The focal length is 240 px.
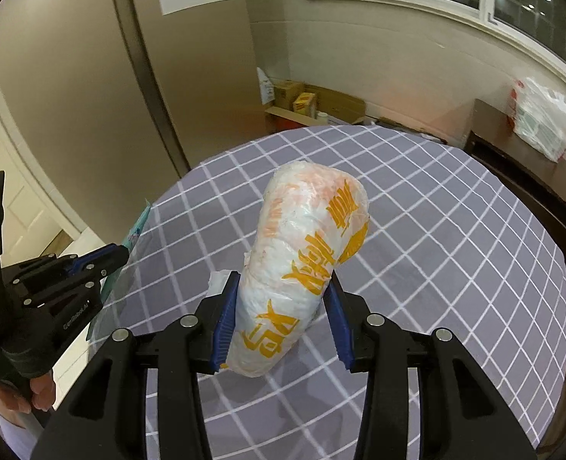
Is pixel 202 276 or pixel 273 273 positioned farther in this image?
pixel 202 276

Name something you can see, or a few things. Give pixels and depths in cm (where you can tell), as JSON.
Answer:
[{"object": "teal wrapper", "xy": [137, 224], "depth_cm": 20.1}, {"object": "white shopping bag", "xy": [541, 115]}, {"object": "dark sideboard", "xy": [519, 156]}]

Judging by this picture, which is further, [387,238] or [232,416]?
[387,238]

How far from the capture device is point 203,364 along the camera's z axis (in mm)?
64

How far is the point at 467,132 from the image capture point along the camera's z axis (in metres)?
0.71

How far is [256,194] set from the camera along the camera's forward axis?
25.2 cm

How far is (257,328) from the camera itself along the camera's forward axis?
0.10 m

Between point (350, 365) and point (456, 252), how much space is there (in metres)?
0.19

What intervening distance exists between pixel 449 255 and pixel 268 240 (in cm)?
18.8

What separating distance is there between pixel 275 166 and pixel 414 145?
201 mm

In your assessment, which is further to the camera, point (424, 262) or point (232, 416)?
point (424, 262)

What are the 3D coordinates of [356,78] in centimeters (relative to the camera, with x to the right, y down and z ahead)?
(36.1, -72.7, 93.2)

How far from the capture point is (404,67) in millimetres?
728

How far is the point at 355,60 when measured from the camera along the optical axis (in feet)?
2.83

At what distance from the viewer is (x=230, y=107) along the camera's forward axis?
85.4cm

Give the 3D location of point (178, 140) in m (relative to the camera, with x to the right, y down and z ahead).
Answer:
(-0.382, -0.323, 0.761)

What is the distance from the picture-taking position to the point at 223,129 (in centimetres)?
89.6

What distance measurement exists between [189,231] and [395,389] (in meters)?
0.23
